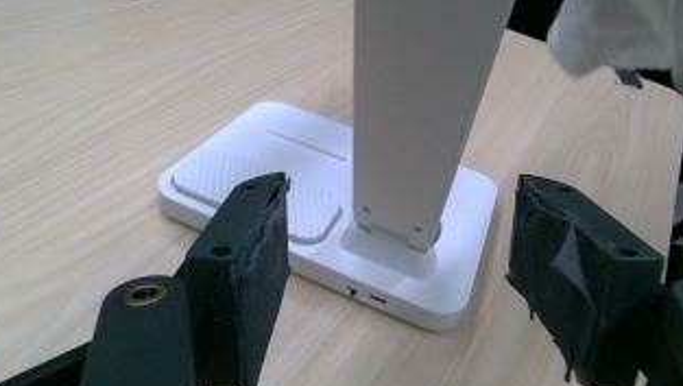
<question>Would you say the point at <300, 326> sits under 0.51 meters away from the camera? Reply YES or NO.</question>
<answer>YES.</answer>
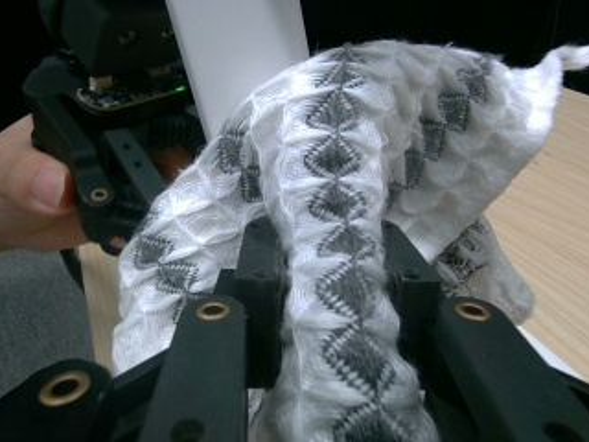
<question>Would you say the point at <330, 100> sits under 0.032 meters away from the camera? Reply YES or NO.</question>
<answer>NO.</answer>
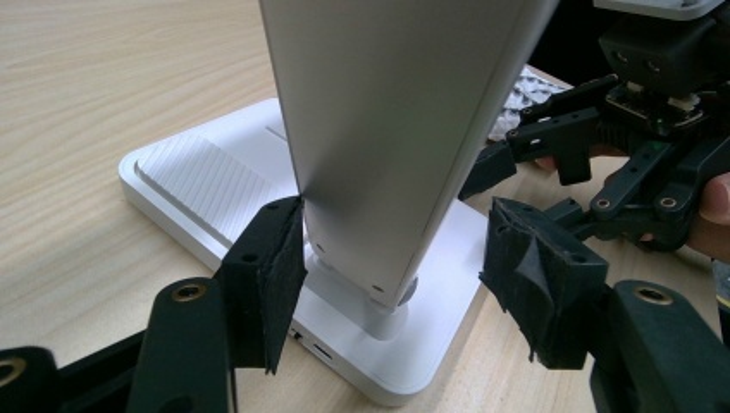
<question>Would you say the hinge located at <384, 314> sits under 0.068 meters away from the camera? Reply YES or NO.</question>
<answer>NO.</answer>
